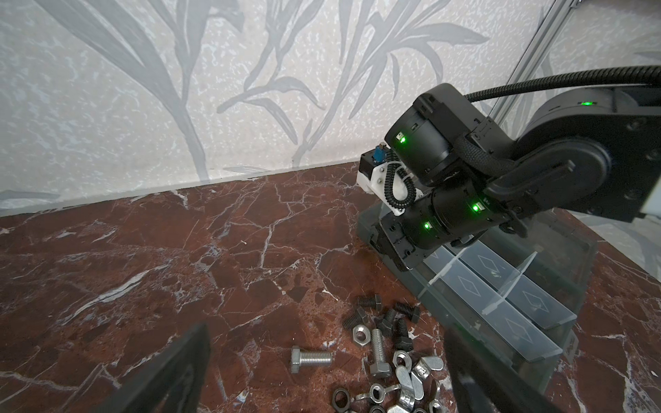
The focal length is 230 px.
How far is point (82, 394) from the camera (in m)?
0.252
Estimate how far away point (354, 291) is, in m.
0.360
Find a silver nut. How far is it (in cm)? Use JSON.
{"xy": [361, 331], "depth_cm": 32.3}
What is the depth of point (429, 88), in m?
0.570
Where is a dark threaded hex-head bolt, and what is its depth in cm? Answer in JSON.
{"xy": [402, 340], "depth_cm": 31.1}
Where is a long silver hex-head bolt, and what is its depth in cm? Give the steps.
Pixel: (304, 357)
Endpoints: (291, 359), (332, 362)
Apparent span = √((332 - 291)² + (362 - 359)²) = 41 px
Physical span ≈ 5.3 cm
Distance from the camera = focal length × physical span / apparent span = 230 × 5.3 / 41 = 29.7 cm
